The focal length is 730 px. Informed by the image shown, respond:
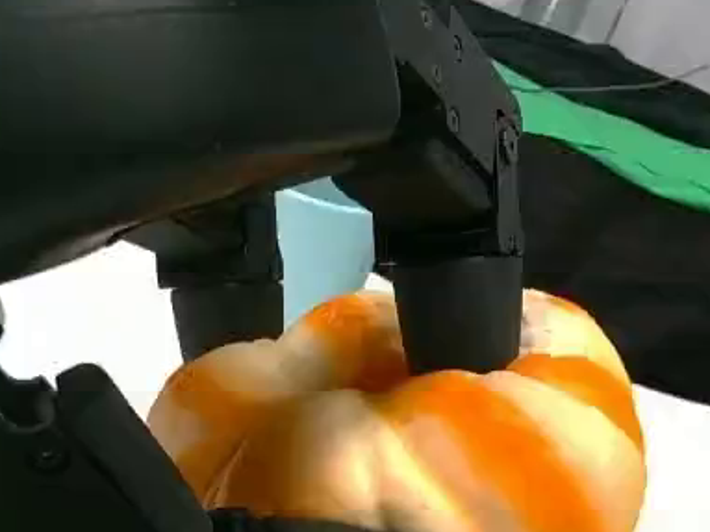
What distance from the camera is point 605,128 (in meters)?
0.791

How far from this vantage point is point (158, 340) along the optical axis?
1.285 ft

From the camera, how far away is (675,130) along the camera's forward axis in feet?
3.095

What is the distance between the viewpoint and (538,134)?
2.339 feet

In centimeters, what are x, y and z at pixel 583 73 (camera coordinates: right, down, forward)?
(33.4, -28.3, 107.4)

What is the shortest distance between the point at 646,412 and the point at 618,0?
166.1 centimetres

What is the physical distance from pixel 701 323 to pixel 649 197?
13.0 centimetres

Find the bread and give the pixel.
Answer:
(442,499)

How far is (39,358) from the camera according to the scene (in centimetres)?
35.0

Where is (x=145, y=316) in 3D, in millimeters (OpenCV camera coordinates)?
(-114, 28, 407)

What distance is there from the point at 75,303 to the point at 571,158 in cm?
48.5

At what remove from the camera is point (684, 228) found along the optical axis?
0.668 m

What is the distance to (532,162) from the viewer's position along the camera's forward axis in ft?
2.359

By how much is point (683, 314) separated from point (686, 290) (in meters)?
0.023

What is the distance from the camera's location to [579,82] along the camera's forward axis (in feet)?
3.390
